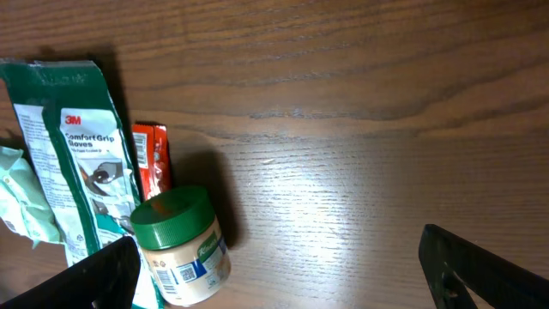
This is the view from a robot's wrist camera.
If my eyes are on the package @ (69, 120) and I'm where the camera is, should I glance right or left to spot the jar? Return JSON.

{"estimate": "right"}

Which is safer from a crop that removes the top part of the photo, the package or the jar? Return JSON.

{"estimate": "the jar"}

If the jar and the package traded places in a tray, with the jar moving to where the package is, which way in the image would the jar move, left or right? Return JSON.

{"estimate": "left"}

